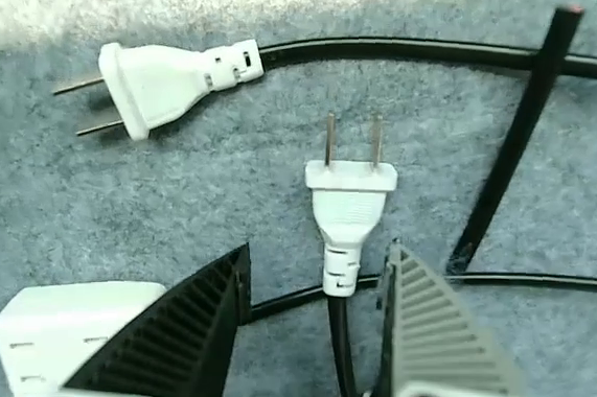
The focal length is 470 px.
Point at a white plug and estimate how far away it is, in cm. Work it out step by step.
Location: (155, 83)
Opposite edges: (112, 97), (238, 42)
Size in pixels = √((238 - 112)² + (97 - 42)²) = 137 px
Physical size ≈ 3.6 cm
Distance = focal length × physical size / size in pixels = 470 × 3.6 / 137 = 12.4 cm
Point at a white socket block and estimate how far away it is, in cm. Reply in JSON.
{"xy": [50, 328], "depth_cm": 13.6}
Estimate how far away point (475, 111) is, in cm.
12.4
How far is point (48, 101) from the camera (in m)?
0.136
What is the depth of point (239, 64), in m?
0.123
